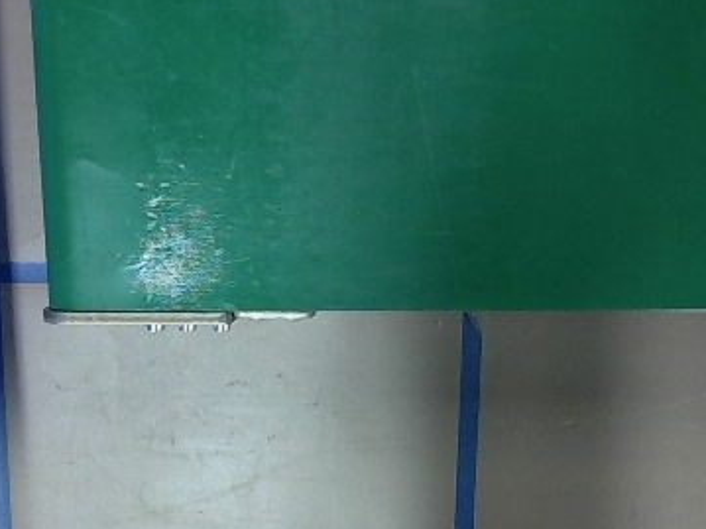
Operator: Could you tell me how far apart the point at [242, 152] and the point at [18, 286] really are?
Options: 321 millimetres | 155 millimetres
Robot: 155 millimetres
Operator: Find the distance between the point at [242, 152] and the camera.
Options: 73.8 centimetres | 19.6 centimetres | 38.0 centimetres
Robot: 38.0 centimetres
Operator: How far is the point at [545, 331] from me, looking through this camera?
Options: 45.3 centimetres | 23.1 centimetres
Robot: 45.3 centimetres
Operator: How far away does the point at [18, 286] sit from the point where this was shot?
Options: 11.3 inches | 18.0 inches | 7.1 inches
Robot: 18.0 inches
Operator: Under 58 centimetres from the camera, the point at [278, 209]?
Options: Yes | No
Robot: Yes
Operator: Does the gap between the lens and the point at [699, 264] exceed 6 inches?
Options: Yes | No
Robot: Yes
